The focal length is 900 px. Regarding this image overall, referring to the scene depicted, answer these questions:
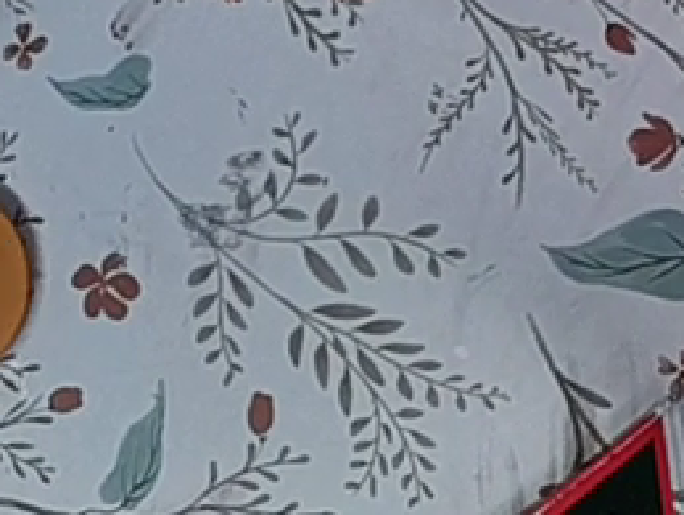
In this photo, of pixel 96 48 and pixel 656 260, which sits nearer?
pixel 656 260

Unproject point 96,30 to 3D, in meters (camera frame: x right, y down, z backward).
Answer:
(-0.062, -0.057, -0.217)

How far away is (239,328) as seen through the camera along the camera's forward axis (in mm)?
202

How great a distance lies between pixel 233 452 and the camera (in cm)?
19.9

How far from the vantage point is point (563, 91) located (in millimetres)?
192

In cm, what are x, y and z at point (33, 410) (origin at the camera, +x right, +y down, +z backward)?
(-7.6, 3.8, -21.1)

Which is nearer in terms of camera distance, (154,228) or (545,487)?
(545,487)

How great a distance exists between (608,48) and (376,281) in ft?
0.240

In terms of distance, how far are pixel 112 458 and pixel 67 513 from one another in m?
0.019

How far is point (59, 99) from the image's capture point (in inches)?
8.55

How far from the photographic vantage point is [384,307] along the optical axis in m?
0.196

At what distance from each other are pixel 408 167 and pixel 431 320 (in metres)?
0.034

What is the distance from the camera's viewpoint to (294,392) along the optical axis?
0.198 m

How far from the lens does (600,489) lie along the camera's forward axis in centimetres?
17.9

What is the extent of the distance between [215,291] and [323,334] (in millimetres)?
27

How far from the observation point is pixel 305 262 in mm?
200

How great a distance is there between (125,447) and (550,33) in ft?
0.447

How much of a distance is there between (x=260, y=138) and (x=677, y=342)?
103 millimetres

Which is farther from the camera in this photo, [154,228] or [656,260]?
[154,228]

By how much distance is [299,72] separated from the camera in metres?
0.205

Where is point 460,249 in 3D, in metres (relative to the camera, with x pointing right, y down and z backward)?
(0.026, -0.002, -0.194)
